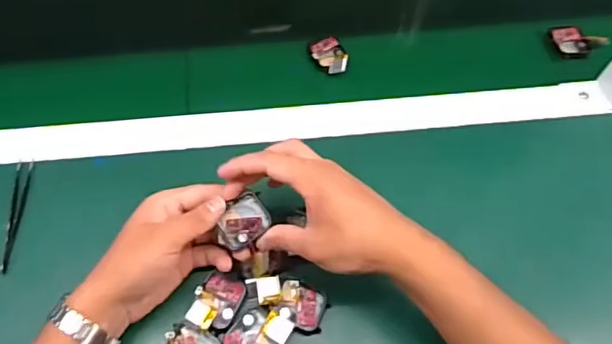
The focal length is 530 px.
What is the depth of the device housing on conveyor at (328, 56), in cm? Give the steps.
Edge pixels: (309, 55), (348, 55)
Actual size ≈ 4.5 cm
Size in the image = 348 - 309 = 39 px
Depth = focal length × actual size / size in the image = 530 × 4.5 / 39 = 61.2 cm
